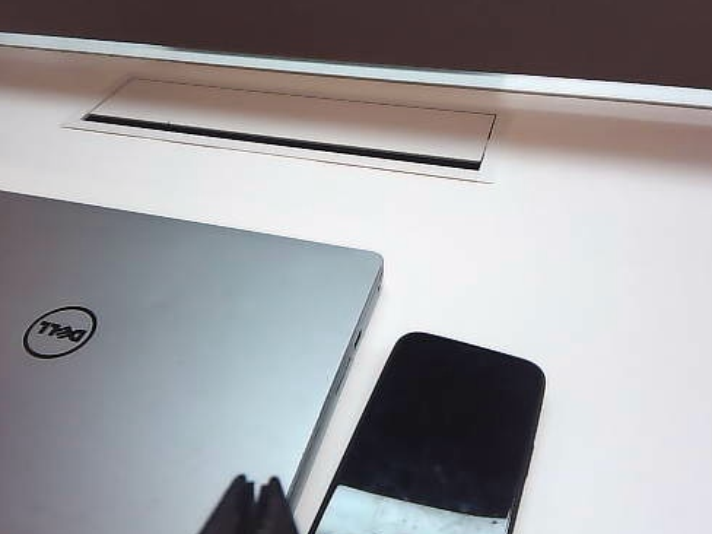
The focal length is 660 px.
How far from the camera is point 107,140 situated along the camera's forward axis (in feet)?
1.902

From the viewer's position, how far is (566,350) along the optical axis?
0.377 metres

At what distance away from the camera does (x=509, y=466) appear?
0.309 metres

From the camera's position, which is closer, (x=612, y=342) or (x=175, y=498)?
(x=175, y=498)

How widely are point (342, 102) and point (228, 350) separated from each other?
13.13 inches

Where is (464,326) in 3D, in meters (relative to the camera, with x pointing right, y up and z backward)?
(0.064, -0.035, -0.394)

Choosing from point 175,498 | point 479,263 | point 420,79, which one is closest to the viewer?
point 175,498

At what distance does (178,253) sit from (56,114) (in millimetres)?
300

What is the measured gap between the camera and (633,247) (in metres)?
0.444

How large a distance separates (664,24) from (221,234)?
0.384m

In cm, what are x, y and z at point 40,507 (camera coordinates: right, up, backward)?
(-14.0, -10.6, -29.2)

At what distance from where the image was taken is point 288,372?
0.345 m

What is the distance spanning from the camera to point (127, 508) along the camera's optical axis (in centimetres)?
29.0

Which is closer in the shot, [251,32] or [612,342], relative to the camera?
[612,342]

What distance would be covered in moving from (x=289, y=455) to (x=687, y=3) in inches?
17.87

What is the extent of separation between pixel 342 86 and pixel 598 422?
1.367 ft

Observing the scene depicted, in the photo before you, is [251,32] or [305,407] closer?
[305,407]

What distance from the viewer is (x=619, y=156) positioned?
0.529 metres

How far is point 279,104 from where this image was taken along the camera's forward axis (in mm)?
621

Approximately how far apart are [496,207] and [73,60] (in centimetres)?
51.7

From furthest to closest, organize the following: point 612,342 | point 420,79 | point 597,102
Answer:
point 420,79
point 597,102
point 612,342

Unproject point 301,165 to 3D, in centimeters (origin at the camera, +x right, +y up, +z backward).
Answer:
(-4.5, 8.3, -53.7)

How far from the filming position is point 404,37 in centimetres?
60.0
